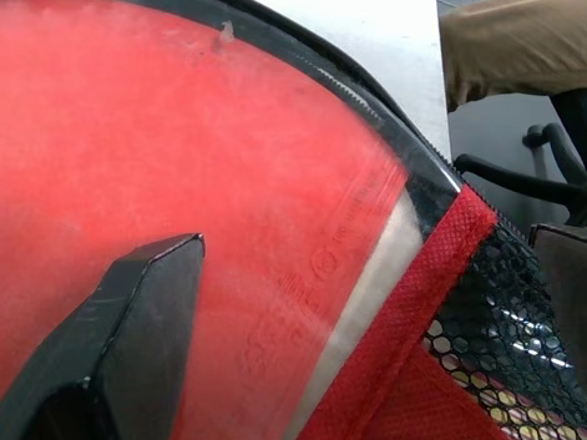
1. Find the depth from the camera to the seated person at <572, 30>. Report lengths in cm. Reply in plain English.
I'd estimate 67.9 centimetres.
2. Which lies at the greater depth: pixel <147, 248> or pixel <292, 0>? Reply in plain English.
Pixel <292, 0> is deeper.
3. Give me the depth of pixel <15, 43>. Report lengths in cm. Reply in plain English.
Roughly 13.5 centimetres from the viewpoint.
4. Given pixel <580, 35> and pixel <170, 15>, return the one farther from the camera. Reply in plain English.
It's pixel <580, 35>.
